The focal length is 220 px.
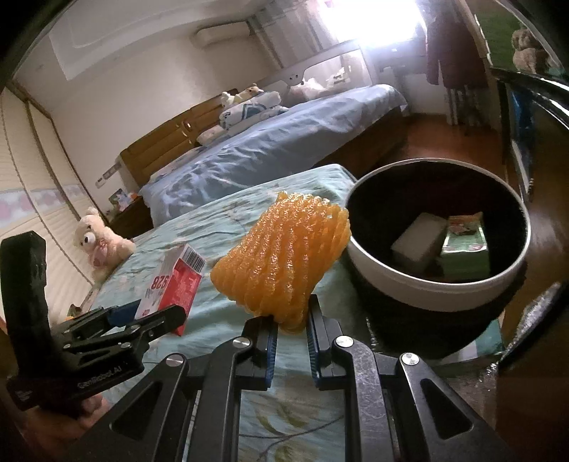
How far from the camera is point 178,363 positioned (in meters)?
0.062

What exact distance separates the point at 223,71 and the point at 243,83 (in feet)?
1.224

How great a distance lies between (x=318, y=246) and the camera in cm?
10.7

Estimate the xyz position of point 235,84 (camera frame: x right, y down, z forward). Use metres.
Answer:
(-0.776, -2.311, 2.470)

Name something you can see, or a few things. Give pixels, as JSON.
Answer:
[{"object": "teddy bear", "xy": [97, 236]}]

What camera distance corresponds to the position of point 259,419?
12.4 centimetres

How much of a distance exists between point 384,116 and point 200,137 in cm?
210.9

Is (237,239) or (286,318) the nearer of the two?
(286,318)

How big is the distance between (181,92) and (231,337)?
3085mm

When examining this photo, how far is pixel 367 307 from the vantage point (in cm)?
17.2

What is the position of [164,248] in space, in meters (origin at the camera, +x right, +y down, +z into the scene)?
(-0.285, 0.010, 0.443)

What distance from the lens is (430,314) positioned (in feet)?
0.430

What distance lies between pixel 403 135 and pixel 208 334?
188.6cm

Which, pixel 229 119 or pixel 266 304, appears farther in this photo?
pixel 229 119

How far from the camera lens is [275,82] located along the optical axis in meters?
2.019

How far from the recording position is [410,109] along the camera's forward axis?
1863 millimetres

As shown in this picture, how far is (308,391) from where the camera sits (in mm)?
131
